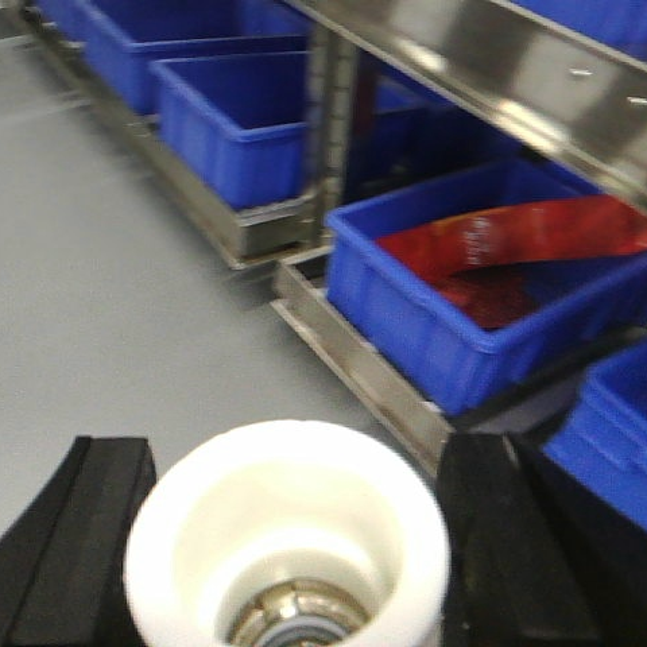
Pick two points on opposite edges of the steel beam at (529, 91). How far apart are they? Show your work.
Physical size ≈ 11.3 cm
Edge pixels: (505, 132), (566, 29)
Size in pixels = √((566 - 505)² + (132 - 29)²) = 120 px
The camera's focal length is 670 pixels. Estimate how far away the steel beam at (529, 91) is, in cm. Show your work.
Distance = focal length × physical size / size in pixels = 670 × 11.3 / 120 = 63.1 cm
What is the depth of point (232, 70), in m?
1.51
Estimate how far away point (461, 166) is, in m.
1.50
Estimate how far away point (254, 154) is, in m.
1.27
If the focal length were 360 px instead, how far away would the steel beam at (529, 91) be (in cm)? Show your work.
Distance = focal length × physical size / size in pixels = 360 × 11.3 / 120 = 33.9 cm
